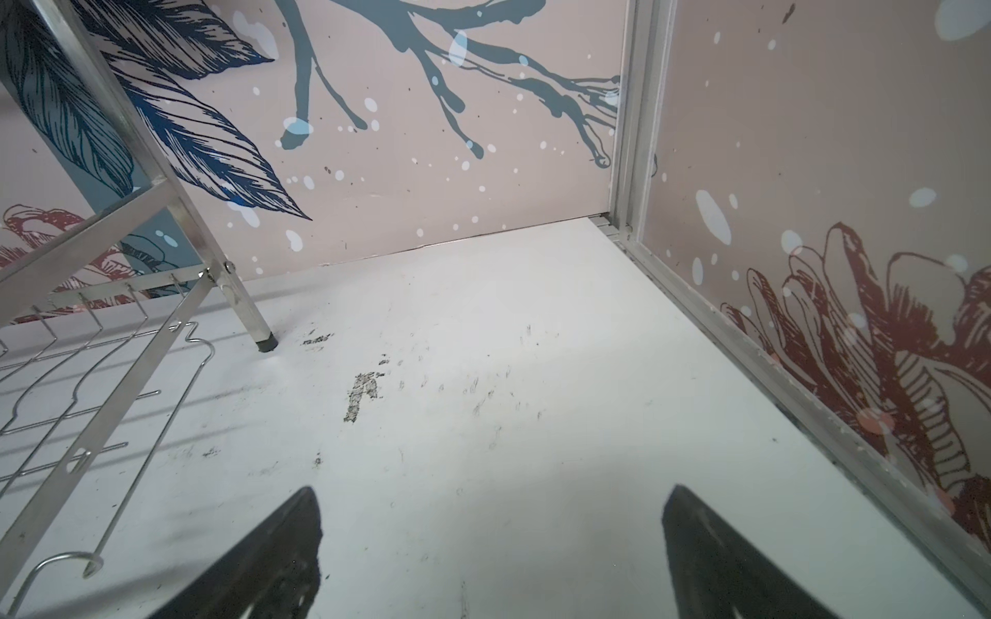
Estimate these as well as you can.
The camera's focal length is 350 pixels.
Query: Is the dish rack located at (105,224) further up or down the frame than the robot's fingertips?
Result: The dish rack located at (105,224) is further up in the frame.
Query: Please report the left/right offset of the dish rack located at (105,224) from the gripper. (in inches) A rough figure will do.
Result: I'd say 8in to the left.
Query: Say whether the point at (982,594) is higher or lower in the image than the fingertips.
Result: The point at (982,594) is lower in the image.
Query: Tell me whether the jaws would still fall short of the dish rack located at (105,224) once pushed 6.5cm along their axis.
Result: yes
